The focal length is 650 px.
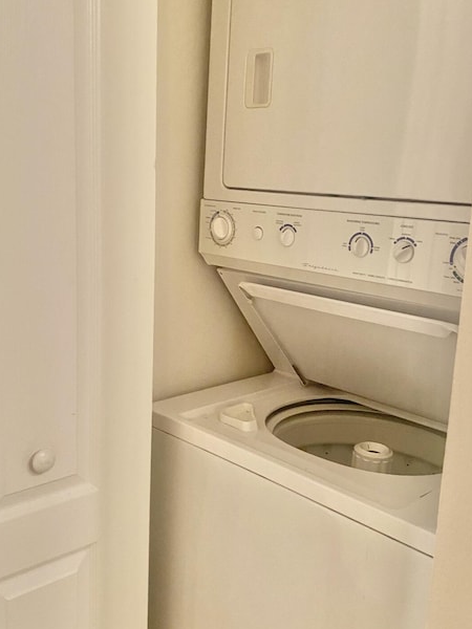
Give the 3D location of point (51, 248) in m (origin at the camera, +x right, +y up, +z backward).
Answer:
(-0.32, 0.11, -1.12)

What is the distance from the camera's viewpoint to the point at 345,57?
1.32m

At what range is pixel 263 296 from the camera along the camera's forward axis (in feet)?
5.33

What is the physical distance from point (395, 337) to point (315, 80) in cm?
58

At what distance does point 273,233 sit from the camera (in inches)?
59.8

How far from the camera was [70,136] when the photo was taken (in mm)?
1115

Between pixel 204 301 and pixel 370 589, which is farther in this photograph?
pixel 204 301

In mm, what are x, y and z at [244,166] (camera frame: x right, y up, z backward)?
(21, 360, -1563)

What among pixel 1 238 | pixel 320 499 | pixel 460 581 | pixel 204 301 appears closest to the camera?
pixel 460 581

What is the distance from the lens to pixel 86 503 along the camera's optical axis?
129cm

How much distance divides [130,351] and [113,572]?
0.48 meters

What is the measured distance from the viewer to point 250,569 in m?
1.39

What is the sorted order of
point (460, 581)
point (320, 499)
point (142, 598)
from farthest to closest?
point (142, 598)
point (320, 499)
point (460, 581)

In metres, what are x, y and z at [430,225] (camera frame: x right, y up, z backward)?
(0.37, 0.17, -1.25)

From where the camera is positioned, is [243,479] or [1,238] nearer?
[1,238]

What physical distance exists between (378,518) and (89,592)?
24.2 inches

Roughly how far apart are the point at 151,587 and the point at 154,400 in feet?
1.57

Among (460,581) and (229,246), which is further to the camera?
(229,246)

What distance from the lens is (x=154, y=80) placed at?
122cm

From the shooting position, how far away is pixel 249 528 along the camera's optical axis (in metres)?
1.39

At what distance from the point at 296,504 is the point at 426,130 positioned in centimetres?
76

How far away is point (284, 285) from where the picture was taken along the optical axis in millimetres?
1592

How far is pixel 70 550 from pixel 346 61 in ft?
3.70
